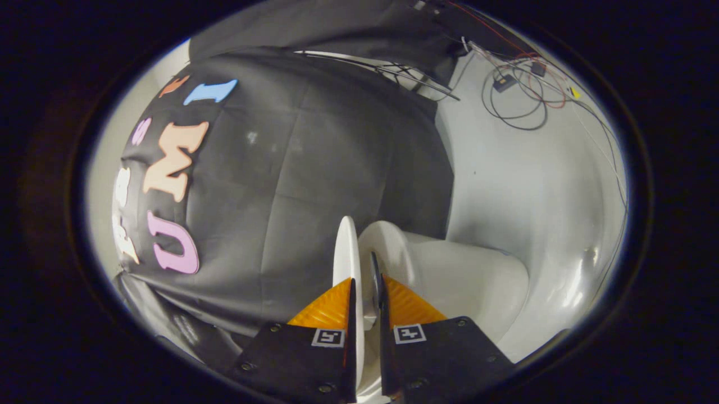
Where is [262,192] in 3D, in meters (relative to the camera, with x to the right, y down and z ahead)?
(-0.362, -0.068, 0.586)

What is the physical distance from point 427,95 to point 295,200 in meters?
1.10

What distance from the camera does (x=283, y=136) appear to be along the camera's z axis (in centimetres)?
58.2

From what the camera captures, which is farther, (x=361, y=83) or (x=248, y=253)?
(x=361, y=83)

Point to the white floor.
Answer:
(528, 185)

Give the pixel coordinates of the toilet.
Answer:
[460, 275]

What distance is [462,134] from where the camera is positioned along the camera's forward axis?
674mm

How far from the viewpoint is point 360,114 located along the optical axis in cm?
64.0

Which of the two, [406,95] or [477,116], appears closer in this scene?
[477,116]

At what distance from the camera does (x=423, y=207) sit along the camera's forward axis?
701 mm

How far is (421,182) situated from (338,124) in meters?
0.41

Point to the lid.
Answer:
[346, 252]

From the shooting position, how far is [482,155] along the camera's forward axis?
1.815ft

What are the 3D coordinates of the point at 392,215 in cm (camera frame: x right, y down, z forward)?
(10.7, 2.7, 67.8)

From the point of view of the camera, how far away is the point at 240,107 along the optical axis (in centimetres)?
52.4

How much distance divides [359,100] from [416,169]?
1.359ft

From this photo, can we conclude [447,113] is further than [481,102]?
Yes

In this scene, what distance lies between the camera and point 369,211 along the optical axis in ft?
2.17

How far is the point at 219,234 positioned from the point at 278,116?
1.870ft

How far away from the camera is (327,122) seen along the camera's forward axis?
60.7cm
